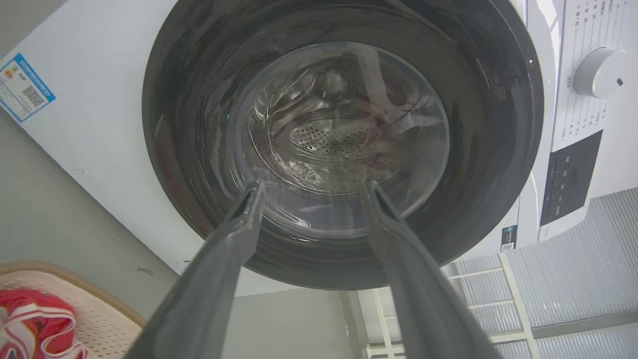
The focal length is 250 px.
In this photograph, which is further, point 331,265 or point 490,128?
point 331,265

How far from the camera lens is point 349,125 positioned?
36.3 cm

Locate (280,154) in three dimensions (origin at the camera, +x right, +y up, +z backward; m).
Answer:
(-0.062, 0.026, -0.396)

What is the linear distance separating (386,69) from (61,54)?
16.75 inches

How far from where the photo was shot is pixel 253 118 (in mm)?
346

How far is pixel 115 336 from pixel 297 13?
0.511 m

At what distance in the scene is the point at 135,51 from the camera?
29.2cm

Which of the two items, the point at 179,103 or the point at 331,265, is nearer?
the point at 179,103

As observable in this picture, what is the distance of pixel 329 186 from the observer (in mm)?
425

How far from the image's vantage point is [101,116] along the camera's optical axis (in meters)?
0.347

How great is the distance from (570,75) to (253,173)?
441 millimetres

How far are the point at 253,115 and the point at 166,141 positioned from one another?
0.385 ft

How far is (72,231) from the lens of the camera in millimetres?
419

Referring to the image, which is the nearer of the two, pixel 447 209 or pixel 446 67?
pixel 446 67

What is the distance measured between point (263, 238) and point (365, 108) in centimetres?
26.0

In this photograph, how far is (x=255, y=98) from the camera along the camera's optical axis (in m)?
0.326

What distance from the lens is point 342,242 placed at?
0.414 m

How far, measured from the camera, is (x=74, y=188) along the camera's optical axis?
1.454 feet

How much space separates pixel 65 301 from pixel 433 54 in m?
0.551

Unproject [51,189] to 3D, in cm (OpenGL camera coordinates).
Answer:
(-47.9, -3.5, -41.0)

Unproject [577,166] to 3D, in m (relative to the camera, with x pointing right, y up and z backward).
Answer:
(0.388, 0.006, -0.349)
